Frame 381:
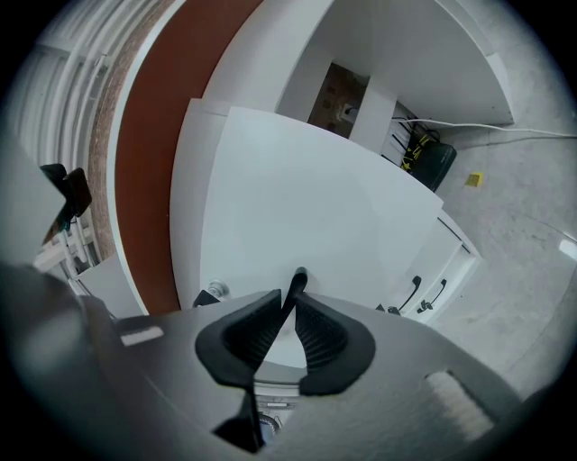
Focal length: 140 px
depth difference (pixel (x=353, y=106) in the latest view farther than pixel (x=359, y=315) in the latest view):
567 mm
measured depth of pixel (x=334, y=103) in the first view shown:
645 mm
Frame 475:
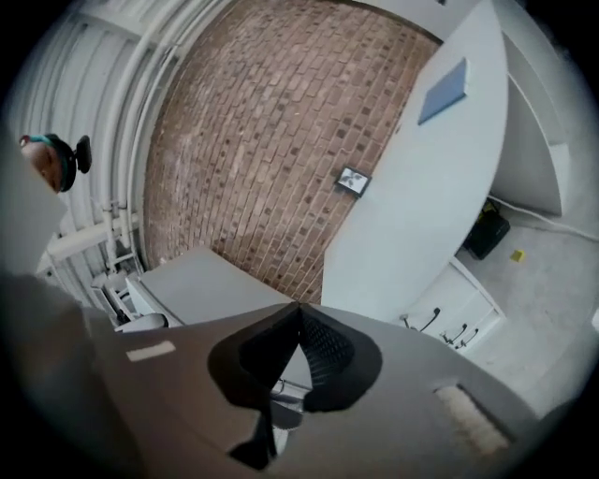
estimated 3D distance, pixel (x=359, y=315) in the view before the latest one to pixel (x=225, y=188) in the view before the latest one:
128 mm
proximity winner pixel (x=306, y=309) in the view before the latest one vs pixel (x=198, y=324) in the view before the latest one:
pixel (x=198, y=324) in the view before the latest one
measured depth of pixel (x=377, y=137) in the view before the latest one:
572 mm
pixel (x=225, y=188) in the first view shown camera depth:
102 mm
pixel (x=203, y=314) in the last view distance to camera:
500 mm
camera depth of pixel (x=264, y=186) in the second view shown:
739 mm
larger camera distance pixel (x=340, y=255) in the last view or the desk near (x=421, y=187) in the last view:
pixel (x=340, y=255) in the last view
